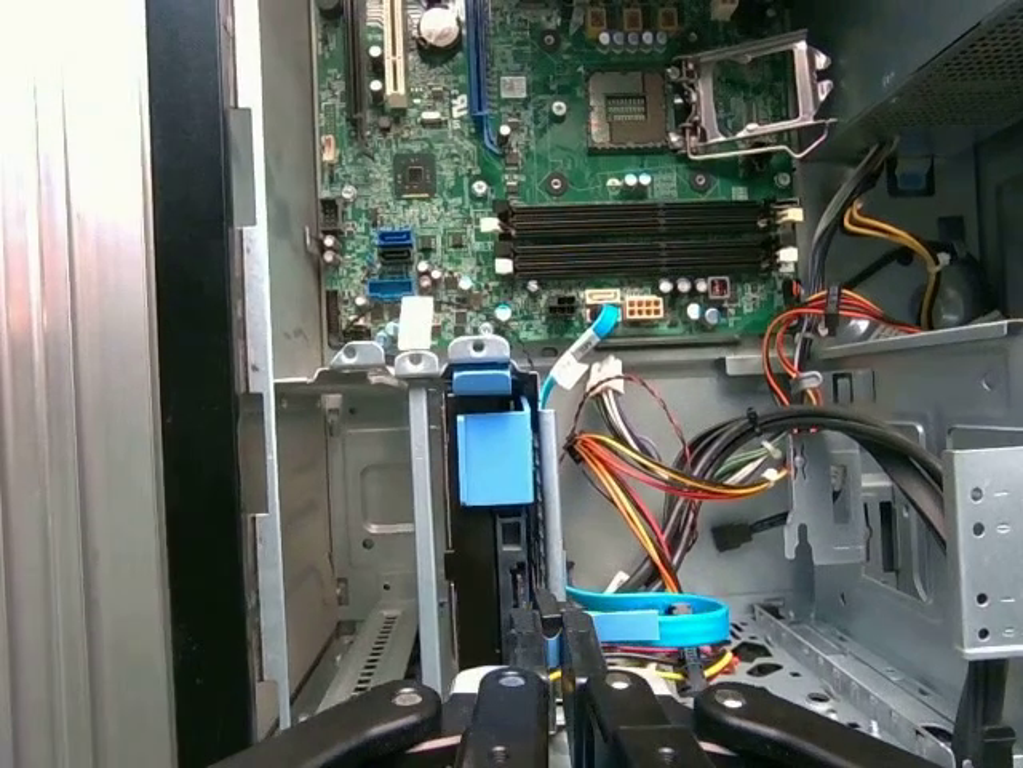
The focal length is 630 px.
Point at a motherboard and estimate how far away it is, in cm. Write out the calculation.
Location: (509, 176)
Edges: (320, 173), (792, 173)
Apparent size = 792 - 320 = 472 px
True size ≈ 24.2 cm
Depth = focal length · true size / apparent size = 630 · 24.2 / 472 = 32.3 cm
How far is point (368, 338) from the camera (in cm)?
31.7
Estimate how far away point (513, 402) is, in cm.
18.7
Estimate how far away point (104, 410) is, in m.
0.33
